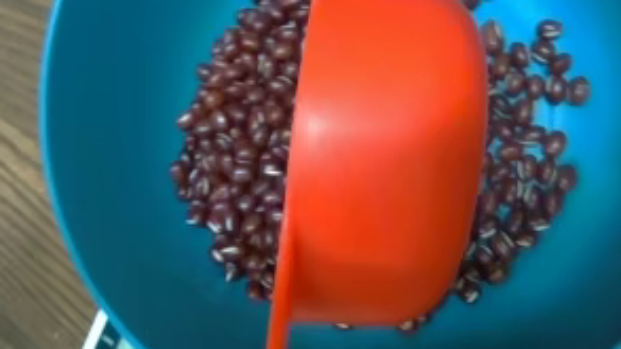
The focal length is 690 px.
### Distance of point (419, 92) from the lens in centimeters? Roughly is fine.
11 cm.

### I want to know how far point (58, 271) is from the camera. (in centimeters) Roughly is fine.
30 cm.

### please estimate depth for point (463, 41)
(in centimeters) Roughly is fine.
12 cm.

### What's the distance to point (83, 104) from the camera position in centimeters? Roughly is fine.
19 cm.

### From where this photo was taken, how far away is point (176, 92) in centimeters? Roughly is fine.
22 cm.

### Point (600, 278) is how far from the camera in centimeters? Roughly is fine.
17 cm.

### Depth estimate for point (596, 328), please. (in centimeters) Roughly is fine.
15 cm.

